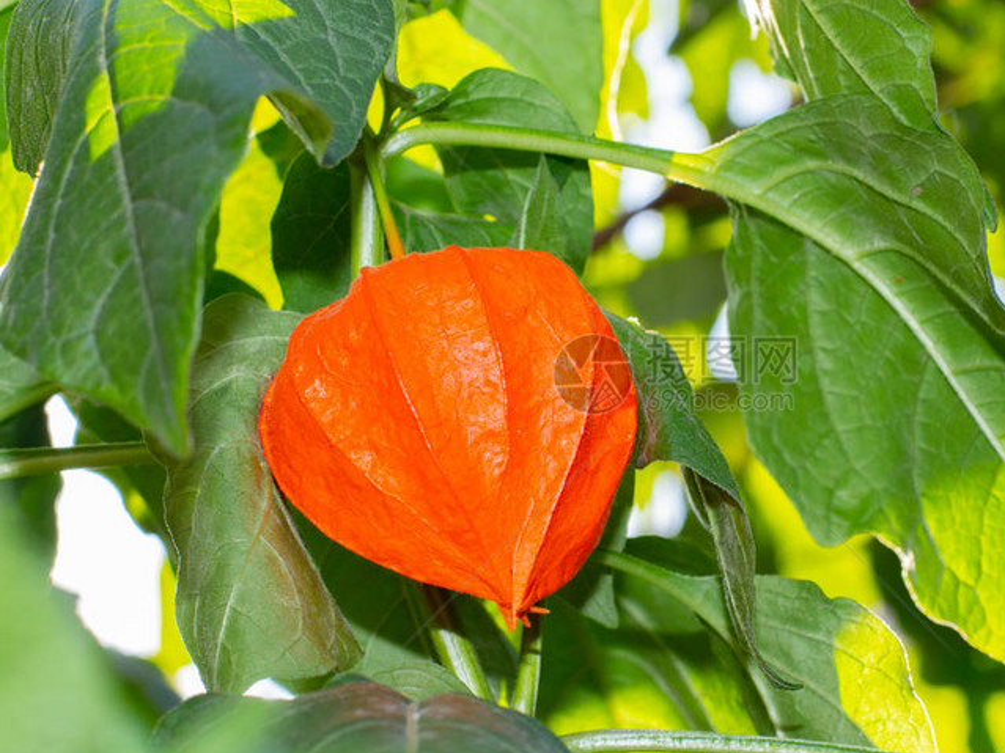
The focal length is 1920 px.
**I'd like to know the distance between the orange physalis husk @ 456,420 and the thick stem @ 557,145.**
roughly 55mm

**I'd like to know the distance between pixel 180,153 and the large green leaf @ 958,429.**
roughly 140mm

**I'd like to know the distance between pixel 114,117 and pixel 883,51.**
roughly 118mm

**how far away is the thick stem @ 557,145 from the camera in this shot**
roughly 277mm

